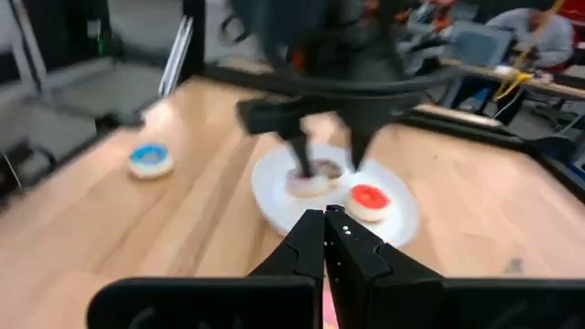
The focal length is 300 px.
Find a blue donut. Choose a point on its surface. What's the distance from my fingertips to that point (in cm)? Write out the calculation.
Where the fingertips would meet: pixel (322, 216), depth ≈ 10.9 cm
Blue donut: pixel (151, 154), depth ≈ 33.6 cm
Forward = object depth - fingertip depth = 33.6 - 10.9 = 22.7 cm
Right of the fingertips ≈ -17.3 cm
Down from the fingertips ≈ -3.1 cm
Straight-line distance = √(forward² + right² + down²) = √(22.7² + (-17.3)² + (-3.1)²) = 28.7 cm
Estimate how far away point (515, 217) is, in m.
0.403
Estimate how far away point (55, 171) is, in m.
0.306
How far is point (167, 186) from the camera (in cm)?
32.1
